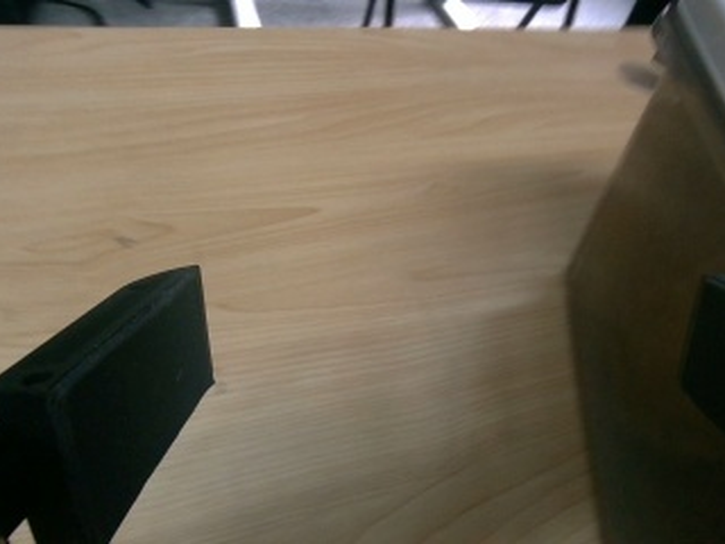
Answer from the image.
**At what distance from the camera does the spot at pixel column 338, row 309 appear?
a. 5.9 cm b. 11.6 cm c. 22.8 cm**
c

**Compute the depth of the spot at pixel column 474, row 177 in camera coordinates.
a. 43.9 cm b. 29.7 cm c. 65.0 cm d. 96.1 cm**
b

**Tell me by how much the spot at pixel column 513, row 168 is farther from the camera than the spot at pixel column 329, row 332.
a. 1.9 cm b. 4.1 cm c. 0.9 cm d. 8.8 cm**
d

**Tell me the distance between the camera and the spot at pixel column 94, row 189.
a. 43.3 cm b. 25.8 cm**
b

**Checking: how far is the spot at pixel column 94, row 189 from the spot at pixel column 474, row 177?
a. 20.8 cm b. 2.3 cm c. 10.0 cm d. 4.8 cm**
a

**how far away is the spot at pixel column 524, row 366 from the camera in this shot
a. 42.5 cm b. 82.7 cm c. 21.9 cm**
c

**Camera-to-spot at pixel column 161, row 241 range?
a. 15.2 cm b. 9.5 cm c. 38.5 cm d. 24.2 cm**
d

